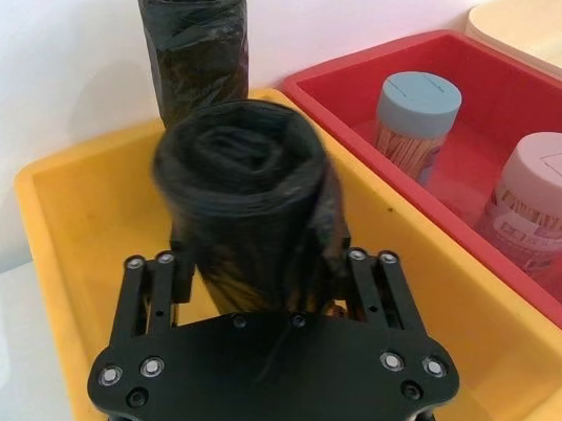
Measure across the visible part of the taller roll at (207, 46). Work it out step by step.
True size ≈ 4.5 cm
Edges: (149, 57), (246, 39)
Size in the image = √((246 - 149)² + (57 - 39)²) = 99 px
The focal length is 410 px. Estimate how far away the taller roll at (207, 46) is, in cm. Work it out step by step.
Distance from the camera = focal length · true size / size in the image = 410 · 4.5 / 99 = 18.6 cm
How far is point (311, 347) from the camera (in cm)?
10.5
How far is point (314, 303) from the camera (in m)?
0.14
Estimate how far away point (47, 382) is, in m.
0.22
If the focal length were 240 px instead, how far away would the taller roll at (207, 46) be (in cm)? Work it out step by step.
Distance from the camera = focal length · true size / size in the image = 240 · 4.5 / 99 = 10.9 cm
